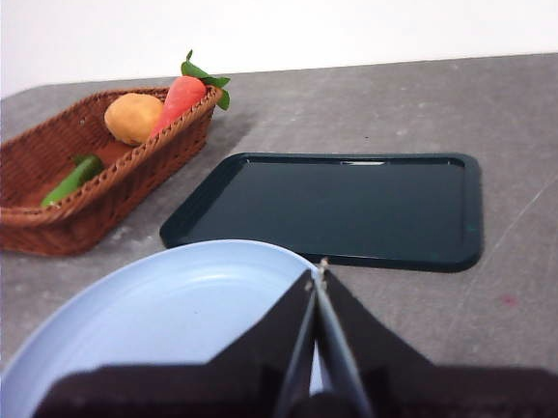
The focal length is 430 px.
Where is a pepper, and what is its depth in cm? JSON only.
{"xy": [70, 179], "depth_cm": 41.0}
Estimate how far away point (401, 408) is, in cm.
5.3
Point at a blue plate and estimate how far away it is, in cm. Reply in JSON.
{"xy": [164, 314], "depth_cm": 30.6}
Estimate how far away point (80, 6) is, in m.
0.813
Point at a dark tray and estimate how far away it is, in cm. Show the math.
Position in the image: (338, 209)
Edges: (175, 212), (482, 213)
Apparent span = sqrt((482 - 175)^2 + (213 - 212)^2) = 307 px
Real span: about 26.9 cm
Distance from the camera = focal length * real span / apparent span = 430 * 26.9 / 307 = 37.7 cm
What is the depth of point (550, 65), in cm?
61.1
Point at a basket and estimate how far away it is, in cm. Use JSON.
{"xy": [96, 212], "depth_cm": 36.8}
